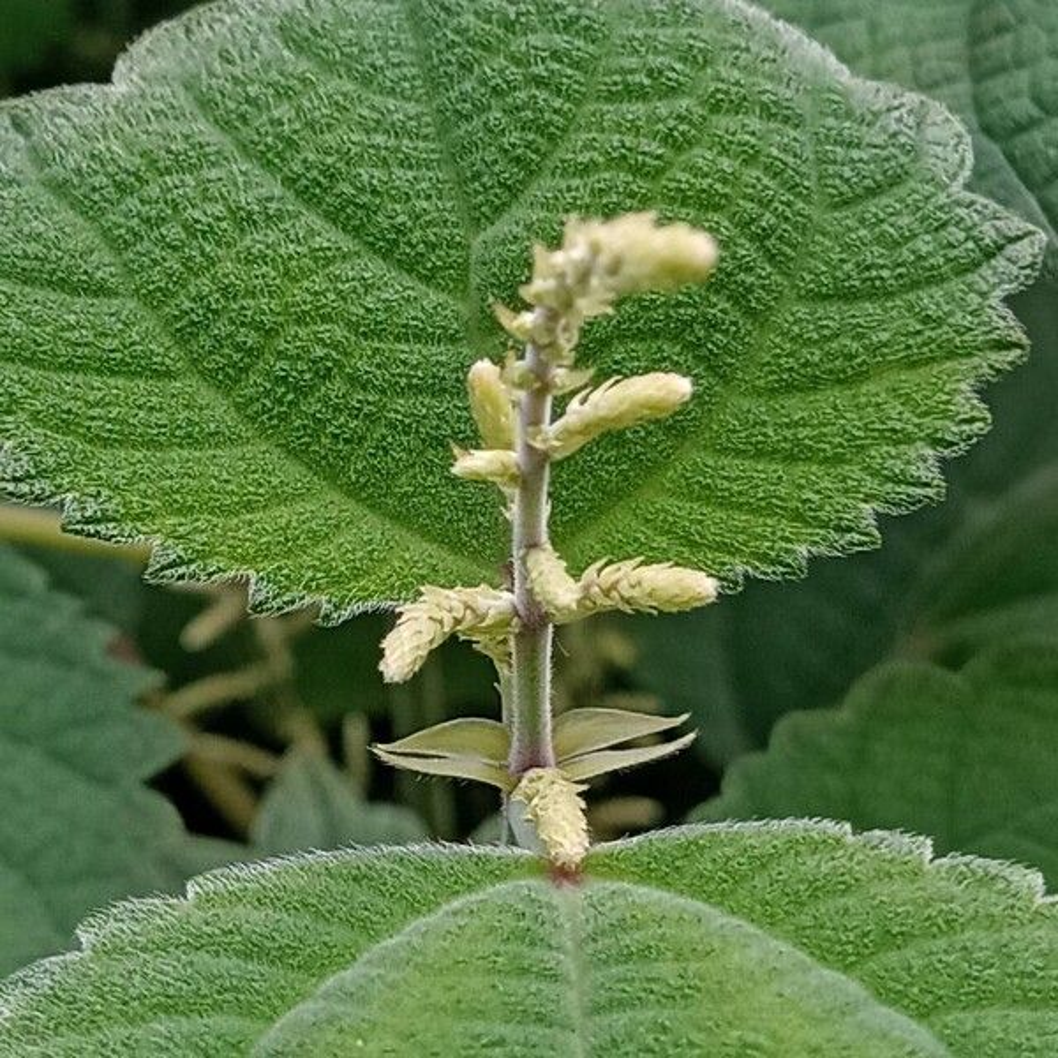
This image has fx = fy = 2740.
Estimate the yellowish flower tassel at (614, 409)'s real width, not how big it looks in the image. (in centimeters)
The yellowish flower tassel at (614, 409): about 0.5cm.
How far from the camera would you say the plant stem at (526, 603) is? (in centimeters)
27.5cm, roughly.
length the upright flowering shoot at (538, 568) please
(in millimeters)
Somewhere around 60mm.
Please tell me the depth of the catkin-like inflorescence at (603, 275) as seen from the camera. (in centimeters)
Depth: 23.1cm.
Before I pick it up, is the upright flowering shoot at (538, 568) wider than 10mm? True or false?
True
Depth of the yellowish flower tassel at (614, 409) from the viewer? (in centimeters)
Somewhere near 25.8cm.
